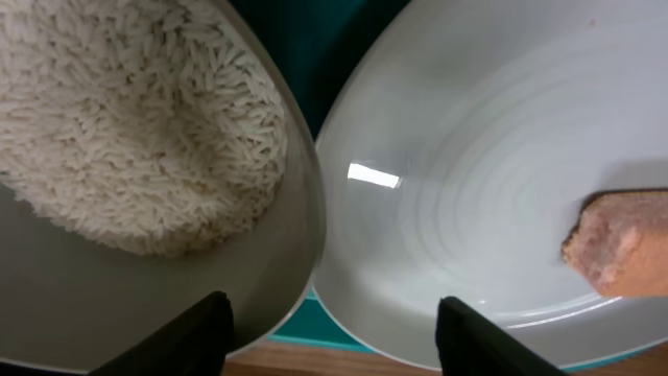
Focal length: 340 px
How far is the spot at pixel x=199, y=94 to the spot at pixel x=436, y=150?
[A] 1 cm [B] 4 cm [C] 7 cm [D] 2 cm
C
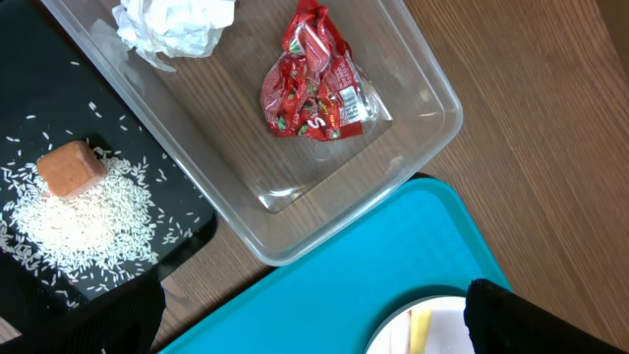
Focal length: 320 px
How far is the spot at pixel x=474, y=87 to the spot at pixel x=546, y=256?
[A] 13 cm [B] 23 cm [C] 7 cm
B
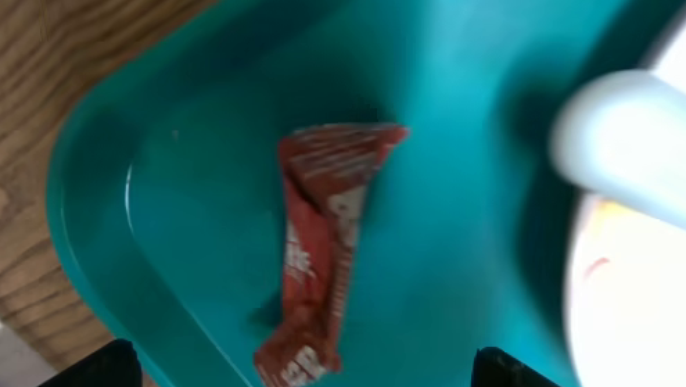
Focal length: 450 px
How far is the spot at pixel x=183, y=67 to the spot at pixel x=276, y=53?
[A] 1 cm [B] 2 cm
B
